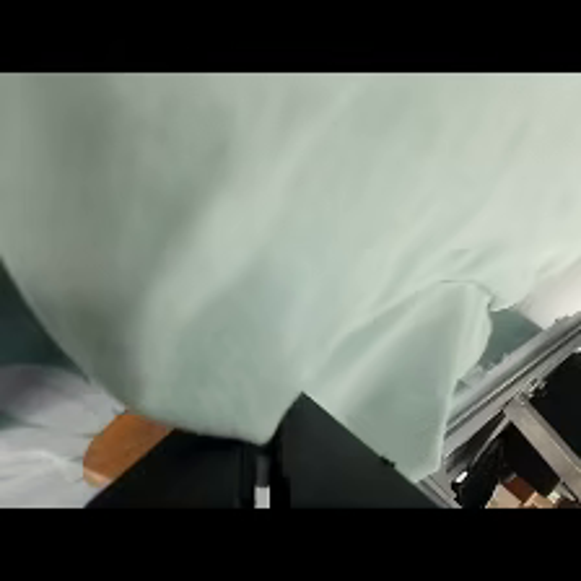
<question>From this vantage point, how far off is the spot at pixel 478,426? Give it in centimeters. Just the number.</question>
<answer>53.6</answer>
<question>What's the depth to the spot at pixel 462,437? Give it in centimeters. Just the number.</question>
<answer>52.5</answer>
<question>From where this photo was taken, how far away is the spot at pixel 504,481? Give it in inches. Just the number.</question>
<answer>25.8</answer>
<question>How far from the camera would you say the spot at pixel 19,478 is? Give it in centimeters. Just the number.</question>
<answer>14.9</answer>
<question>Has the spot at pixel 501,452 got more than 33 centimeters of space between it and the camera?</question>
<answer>Yep</answer>
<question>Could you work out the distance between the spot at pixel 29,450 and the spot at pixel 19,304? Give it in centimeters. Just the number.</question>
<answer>4.5</answer>
